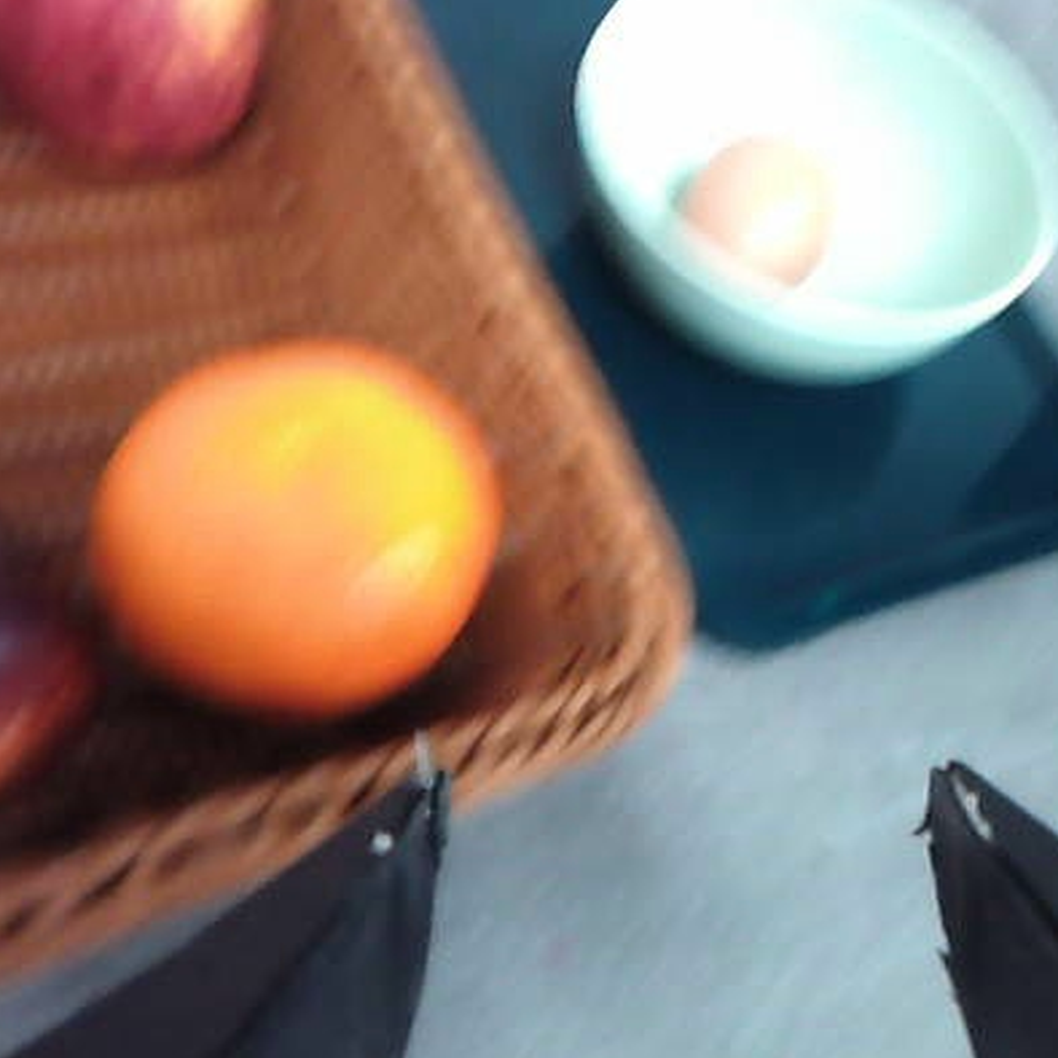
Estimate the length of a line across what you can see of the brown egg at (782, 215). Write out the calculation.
Physical size ≈ 4.5 cm
Edges: (708, 165), (826, 244)
Size in pixels = sqrt((826 - 708)^2 + (244 - 165)^2) = 142 px
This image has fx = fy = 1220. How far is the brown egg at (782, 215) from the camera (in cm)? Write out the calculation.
Depth = focal length * physical size / size in pixels = 1220 * 4.5 / 142 = 38.7 cm
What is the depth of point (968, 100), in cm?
37.9
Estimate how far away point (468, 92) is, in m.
0.38
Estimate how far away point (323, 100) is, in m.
0.32
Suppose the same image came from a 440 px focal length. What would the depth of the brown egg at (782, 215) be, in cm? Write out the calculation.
Depth = focal length * physical size / size in pixels = 440 * 4.5 / 142 = 13.9 cm
